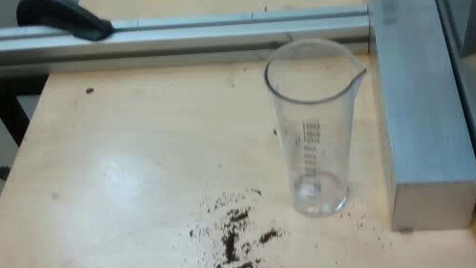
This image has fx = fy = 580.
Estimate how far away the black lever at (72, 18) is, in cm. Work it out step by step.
Real size ≈ 9.1 cm
Edges: (18, 6), (122, 29)
Size in the image = √((122 − 18)² + (29 − 6)²) = 107 px
Distance from the camera = focal length × real size ÷ size in the image = 580 × 9.1 ÷ 107 = 49.3 cm
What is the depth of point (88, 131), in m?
0.474
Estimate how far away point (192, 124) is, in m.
0.470
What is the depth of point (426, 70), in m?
0.416
